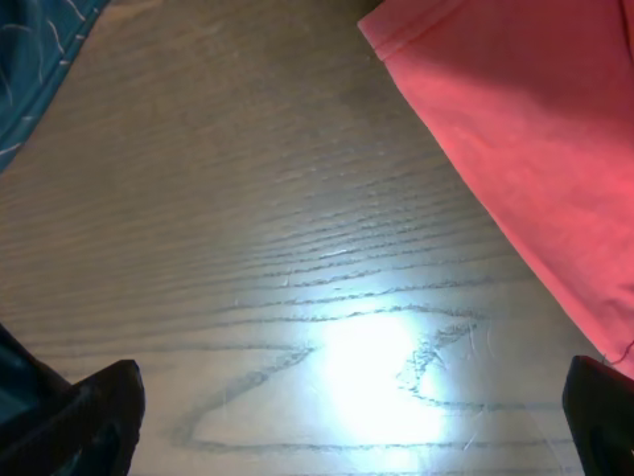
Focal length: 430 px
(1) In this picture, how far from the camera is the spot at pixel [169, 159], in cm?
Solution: Depth: 21.8 centimetres.
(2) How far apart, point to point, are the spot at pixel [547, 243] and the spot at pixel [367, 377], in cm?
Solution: Approximately 11.1 centimetres.
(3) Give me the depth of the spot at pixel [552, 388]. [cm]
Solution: 20.0 centimetres, roughly.
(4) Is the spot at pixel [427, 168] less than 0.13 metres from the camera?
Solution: no
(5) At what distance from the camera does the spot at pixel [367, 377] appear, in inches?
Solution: It's 8.8 inches away.
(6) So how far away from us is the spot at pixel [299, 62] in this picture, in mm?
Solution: 191 millimetres from the camera.
